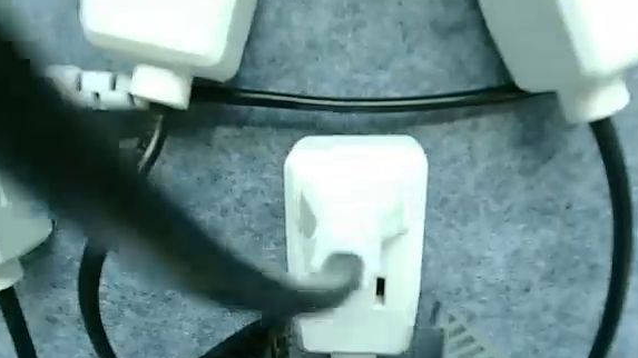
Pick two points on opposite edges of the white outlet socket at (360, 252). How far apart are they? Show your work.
Actual size ≈ 3.0 cm
Endpoints: (287, 252), (422, 252)
Size in pixels = 422 − 287 = 135 px
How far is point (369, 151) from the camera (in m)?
0.101
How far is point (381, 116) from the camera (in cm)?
11.6
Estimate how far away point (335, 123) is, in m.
0.118
